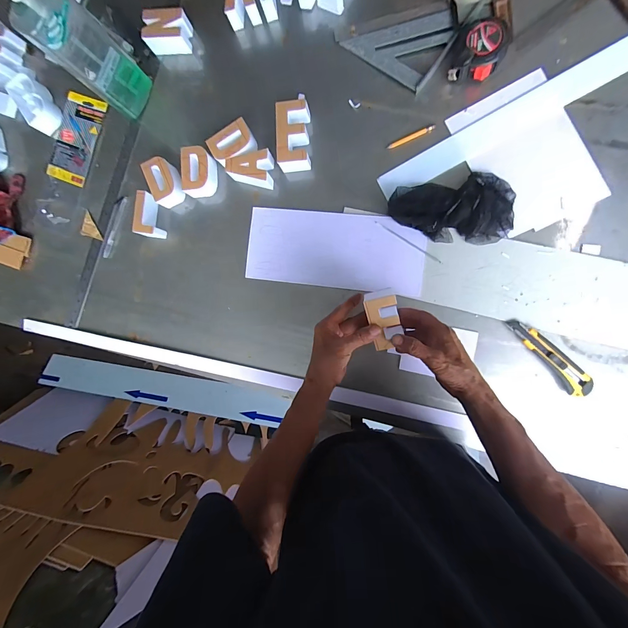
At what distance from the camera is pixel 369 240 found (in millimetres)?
567

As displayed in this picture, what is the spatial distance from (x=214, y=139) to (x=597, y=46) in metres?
0.671

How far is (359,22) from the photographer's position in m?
0.574

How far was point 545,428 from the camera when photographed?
555 millimetres

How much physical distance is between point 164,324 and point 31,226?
403 mm

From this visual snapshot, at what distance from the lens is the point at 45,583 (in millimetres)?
784

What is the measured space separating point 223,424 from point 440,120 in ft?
4.369

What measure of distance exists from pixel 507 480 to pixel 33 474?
146.1 centimetres

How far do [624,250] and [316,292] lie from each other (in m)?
0.527

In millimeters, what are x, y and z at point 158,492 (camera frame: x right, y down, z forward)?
(-553, 634, 1087)

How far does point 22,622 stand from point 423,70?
56.48 inches

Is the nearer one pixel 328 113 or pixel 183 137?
pixel 328 113

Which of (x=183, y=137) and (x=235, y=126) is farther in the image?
(x=183, y=137)

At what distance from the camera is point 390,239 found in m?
0.562

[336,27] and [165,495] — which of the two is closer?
[336,27]

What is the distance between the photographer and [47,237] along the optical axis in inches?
26.98

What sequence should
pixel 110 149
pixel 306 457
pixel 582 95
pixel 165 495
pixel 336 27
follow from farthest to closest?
pixel 165 495 → pixel 110 149 → pixel 336 27 → pixel 582 95 → pixel 306 457

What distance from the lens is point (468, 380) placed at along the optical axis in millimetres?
410

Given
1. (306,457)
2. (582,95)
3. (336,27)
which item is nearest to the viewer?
(306,457)

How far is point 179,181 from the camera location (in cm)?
60.3

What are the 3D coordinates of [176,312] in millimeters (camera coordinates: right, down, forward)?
(-287, -2, 640)

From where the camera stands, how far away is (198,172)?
1.932ft

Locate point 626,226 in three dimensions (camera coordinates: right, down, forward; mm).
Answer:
(522, -146, 511)
